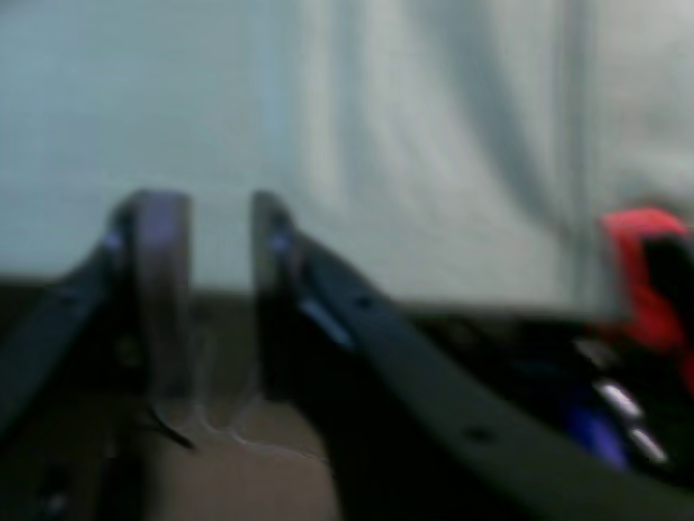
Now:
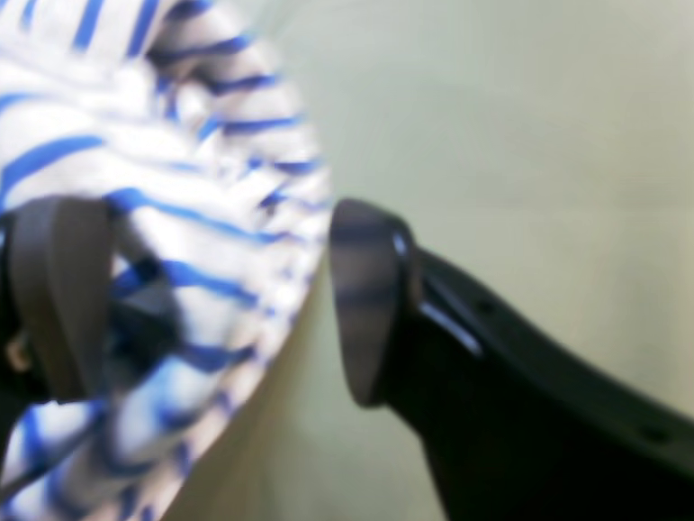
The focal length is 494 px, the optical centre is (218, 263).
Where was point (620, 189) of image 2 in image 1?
out of view
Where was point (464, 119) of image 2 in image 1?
out of view
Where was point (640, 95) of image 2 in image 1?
out of view
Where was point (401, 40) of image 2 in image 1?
out of view
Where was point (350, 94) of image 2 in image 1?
out of view
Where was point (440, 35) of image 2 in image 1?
out of view
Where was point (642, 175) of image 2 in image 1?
out of view
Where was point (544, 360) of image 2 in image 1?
on the gripper
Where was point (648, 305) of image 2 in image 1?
out of view
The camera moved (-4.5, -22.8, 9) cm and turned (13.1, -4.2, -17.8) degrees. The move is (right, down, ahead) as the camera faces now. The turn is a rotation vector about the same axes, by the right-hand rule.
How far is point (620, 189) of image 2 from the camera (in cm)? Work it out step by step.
In image 1: out of view, so can't triangulate
Estimated depth ≈ 23.2 cm
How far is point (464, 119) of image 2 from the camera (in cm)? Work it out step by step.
In image 1: out of view, so can't triangulate
Estimated depth ≈ 23.9 cm
